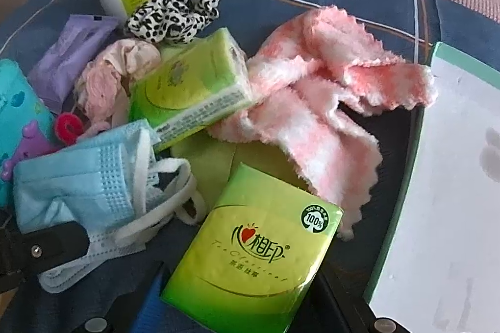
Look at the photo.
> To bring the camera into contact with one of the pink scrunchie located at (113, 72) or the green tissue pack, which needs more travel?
the pink scrunchie
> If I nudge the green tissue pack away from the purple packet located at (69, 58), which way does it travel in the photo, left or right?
right
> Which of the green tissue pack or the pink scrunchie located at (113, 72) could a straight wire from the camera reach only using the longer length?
the pink scrunchie
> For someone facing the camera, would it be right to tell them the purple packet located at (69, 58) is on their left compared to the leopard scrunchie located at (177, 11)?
no
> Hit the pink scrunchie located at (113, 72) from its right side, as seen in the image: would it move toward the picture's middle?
no
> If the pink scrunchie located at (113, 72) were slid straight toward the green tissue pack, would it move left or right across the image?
right
